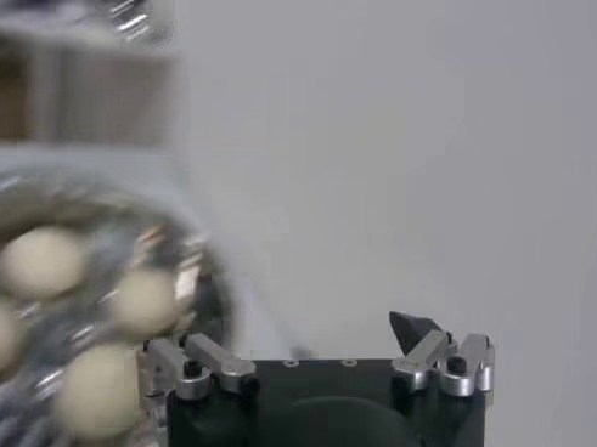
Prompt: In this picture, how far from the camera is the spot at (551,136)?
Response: About 361 mm from the camera.

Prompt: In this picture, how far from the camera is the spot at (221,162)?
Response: About 789 mm from the camera.

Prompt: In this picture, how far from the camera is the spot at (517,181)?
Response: About 386 mm from the camera.

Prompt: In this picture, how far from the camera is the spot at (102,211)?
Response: About 460 mm from the camera.

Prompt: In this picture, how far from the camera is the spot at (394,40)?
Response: About 473 mm from the camera.

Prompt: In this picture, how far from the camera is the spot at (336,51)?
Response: About 542 mm from the camera.

